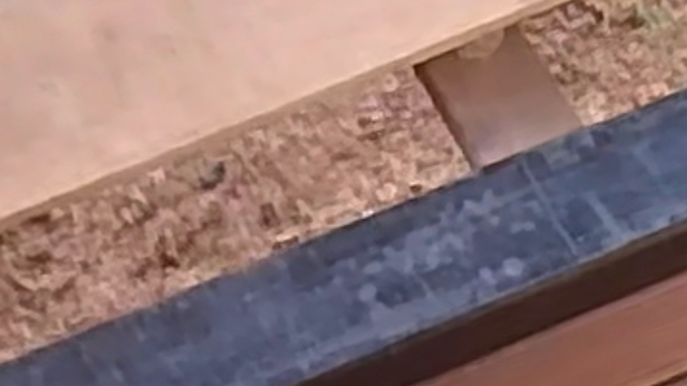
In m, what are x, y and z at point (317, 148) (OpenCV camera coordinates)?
(-0.040, -0.069, 2.072)

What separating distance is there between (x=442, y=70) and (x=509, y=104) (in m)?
0.059

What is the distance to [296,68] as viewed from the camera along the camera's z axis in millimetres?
972

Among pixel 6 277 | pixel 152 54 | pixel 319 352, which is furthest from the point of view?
pixel 6 277

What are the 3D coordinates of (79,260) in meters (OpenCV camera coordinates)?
(-0.390, 0.100, 1.985)

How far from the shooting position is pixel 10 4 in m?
1.038

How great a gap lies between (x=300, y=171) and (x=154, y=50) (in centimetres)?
106.0

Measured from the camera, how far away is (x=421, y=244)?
93.0cm

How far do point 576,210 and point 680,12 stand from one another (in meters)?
1.353

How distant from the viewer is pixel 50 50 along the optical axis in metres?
1.010

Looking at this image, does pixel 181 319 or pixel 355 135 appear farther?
pixel 355 135

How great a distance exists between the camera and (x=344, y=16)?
39.24 inches

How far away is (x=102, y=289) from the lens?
6.411 feet

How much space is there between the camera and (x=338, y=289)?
3.003 feet

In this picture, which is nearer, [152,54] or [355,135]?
[152,54]

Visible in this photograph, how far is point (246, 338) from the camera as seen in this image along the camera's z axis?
903 mm

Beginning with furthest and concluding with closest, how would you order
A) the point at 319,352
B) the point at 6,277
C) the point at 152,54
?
the point at 6,277
the point at 152,54
the point at 319,352

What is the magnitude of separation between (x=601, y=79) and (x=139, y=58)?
1271 millimetres

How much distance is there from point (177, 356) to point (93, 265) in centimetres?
110.4

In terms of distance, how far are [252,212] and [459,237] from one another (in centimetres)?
111.7

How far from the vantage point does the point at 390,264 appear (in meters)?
0.923

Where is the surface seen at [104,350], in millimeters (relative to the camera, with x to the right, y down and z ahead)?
(-162, 107, 906)
